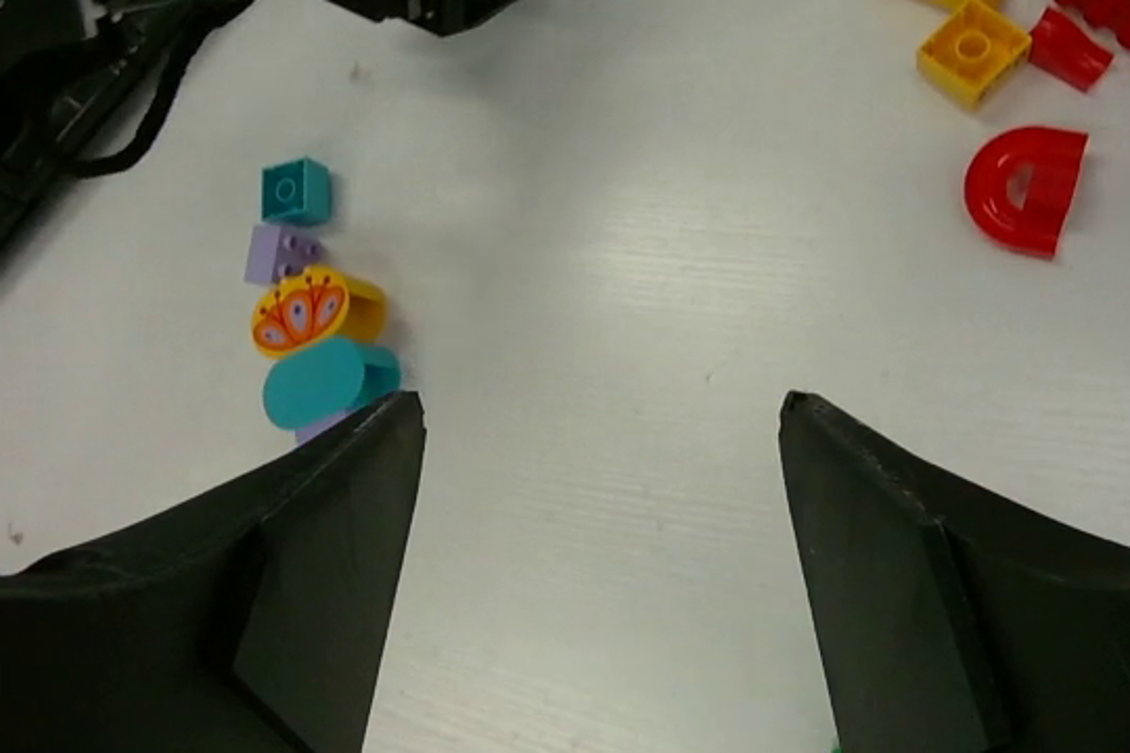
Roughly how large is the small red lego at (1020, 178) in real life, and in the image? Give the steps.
True size: about 4.7 cm
Endpoints: (1002, 244), (1036, 126)
Size in the image = sqrt((1036 - 1002)^2 + (244 - 126)^2) = 123 px
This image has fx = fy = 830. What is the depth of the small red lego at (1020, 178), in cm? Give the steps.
Distance = focal length * true size / size in the image = 830 * 4.7 / 123 = 31.7 cm
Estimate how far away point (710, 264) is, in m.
0.38
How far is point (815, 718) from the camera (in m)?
0.32
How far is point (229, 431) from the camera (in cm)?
45.8
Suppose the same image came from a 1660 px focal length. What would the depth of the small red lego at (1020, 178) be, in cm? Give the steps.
Distance = focal length * true size / size in the image = 1660 * 4.7 / 123 = 63.4 cm
